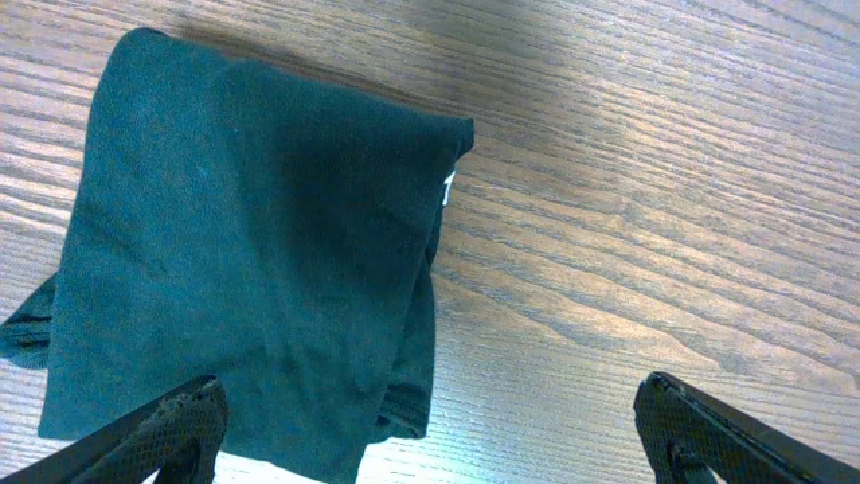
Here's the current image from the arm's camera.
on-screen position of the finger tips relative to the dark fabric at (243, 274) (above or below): below
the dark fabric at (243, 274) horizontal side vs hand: left
